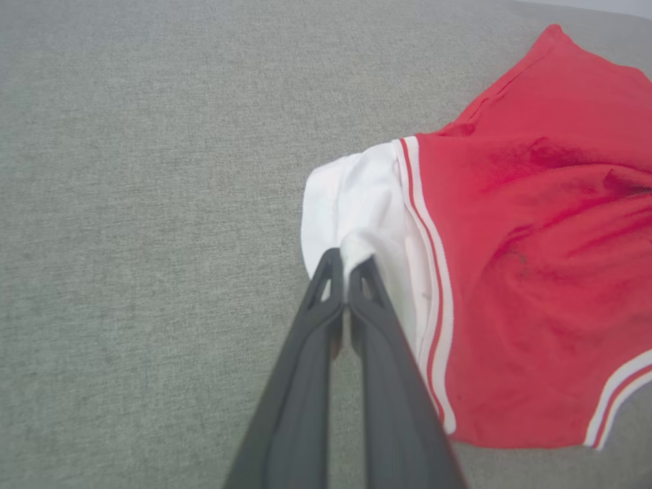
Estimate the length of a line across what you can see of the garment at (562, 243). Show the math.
Actual size ≈ 22.1 cm
Endpoints: (474, 100), (648, 381)
Apparent size = sqrt((648 - 474)^2 + (381 - 100)^2) = 331 px
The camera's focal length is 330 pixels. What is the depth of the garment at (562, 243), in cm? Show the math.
Depth = focal length * actual size / apparent size = 330 * 22.1 / 331 = 22.0 cm
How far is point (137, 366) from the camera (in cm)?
14.9
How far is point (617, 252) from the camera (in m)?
0.204
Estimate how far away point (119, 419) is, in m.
0.140
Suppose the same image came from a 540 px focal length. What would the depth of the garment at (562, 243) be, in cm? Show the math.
Depth = focal length * actual size / apparent size = 540 * 22.1 / 331 = 36.1 cm
